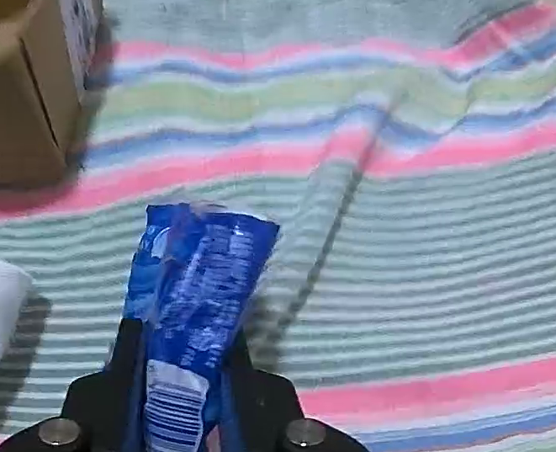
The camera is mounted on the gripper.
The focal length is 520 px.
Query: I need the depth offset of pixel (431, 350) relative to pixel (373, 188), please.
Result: -2.8 centimeters
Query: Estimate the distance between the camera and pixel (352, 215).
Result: 18.9 centimeters
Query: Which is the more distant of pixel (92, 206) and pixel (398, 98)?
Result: Pixel (398, 98)
